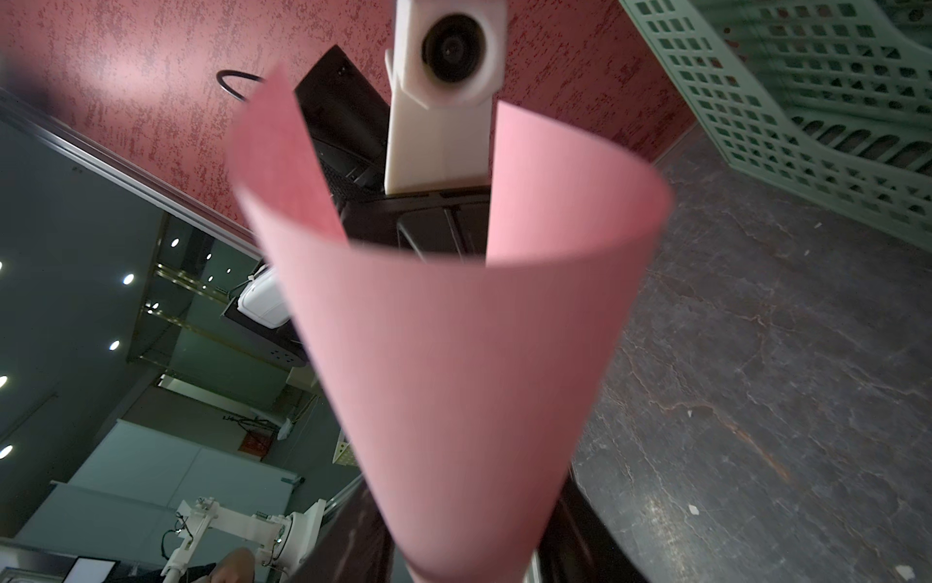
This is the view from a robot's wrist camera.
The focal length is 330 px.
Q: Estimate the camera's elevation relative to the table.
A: about 369 millimeters
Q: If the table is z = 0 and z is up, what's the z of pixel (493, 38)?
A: about 357 millimeters
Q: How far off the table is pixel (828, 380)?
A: about 0 millimeters
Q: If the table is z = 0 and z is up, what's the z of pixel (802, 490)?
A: about 0 millimeters
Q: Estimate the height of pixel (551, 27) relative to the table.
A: about 249 millimeters
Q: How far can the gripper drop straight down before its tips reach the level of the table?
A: about 308 millimeters
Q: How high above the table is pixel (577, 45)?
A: about 200 millimeters
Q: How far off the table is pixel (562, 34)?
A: about 229 millimeters
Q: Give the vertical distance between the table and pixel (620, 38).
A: about 154 millimeters
